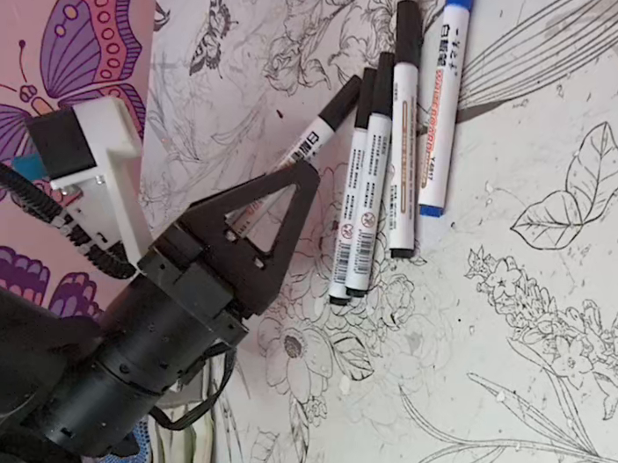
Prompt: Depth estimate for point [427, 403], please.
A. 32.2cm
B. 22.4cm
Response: A

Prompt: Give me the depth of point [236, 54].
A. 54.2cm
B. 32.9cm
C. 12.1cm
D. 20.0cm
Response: A

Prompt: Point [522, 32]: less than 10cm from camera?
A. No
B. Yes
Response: A

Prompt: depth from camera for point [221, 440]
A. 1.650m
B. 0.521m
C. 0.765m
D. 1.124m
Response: B

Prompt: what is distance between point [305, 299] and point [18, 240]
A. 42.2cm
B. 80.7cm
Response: A

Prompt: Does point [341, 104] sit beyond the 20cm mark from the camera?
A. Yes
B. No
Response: A

